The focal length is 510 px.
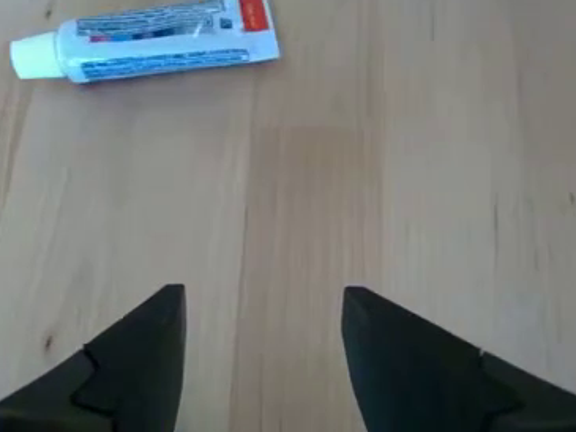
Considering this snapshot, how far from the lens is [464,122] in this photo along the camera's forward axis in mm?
188

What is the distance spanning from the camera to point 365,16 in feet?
0.68

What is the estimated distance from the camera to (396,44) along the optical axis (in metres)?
0.20

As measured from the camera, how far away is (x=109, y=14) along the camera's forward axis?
0.20 m

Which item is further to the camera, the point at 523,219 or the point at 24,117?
the point at 24,117

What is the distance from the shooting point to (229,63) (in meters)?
0.20

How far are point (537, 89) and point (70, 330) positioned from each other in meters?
0.18

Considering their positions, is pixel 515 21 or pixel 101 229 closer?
pixel 101 229

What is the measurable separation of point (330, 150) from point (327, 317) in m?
0.06

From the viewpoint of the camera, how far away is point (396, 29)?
0.668ft

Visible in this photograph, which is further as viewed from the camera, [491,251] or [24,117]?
[24,117]

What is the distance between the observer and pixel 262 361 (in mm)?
161

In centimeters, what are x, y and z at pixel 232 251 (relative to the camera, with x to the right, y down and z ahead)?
(-1.9, 1.2, 17.4)

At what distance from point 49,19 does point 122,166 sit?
0.08 metres

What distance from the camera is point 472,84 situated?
19.4 centimetres

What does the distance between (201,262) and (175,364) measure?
8.6 centimetres

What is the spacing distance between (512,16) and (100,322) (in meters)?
0.19

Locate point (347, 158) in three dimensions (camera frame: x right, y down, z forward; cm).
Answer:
(2.0, -2.0, 18.5)

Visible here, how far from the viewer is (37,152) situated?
19.1 centimetres

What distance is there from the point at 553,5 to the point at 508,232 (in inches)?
3.66

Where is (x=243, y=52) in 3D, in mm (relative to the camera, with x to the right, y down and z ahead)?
(-18, -63, 196)
